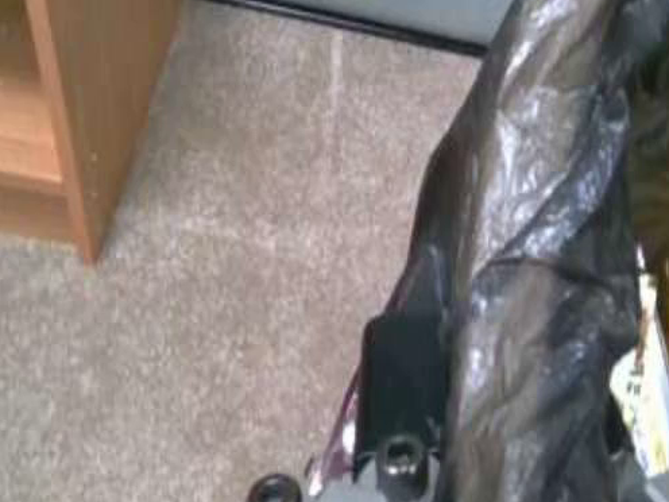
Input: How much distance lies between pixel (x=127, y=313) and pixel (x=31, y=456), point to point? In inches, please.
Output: around 4.3 inches
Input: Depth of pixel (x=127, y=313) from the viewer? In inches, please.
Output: around 22.4 inches
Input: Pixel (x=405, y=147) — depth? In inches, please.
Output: around 27.6 inches
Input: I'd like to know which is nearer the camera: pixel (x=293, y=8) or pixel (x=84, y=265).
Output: pixel (x=84, y=265)
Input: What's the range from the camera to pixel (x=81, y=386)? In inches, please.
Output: around 21.0 inches
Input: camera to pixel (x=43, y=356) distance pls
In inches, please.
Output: around 21.4 inches
